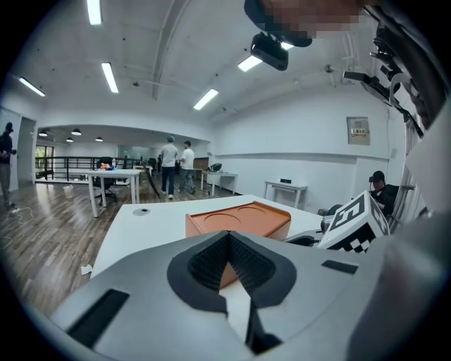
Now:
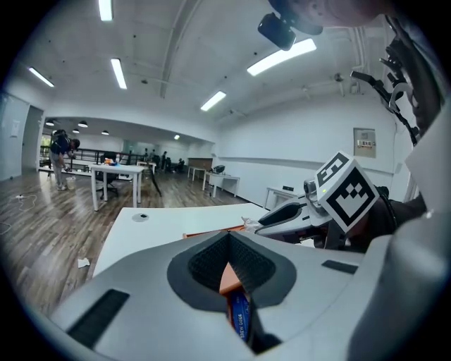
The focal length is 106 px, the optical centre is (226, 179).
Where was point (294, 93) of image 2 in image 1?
[285, 87]
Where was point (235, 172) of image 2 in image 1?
[232, 169]
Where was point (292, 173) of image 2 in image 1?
[289, 166]
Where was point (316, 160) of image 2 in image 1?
[312, 151]
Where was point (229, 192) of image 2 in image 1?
[227, 190]
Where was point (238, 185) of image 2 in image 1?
[236, 182]
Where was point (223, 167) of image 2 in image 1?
[219, 165]
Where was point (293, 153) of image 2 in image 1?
[288, 146]
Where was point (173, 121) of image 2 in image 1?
[167, 122]
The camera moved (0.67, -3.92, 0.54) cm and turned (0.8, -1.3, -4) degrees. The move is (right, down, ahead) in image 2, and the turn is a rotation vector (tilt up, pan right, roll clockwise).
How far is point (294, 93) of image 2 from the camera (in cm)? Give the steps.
Same point in image 1: (285, 87)
Lens distortion: too large to triangulate
Estimated depth ≈ 189.3 cm
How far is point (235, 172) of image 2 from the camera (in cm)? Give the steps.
Same point in image 1: (232, 169)
Lens distortion: small
Without the rotation = (232, 169) rotated by (-0.8, 1.3, 4) degrees = (235, 171)
Parallax in y = 171 - 172 = -1 px, too small to triangulate
Estimated depth ≈ 389.0 cm
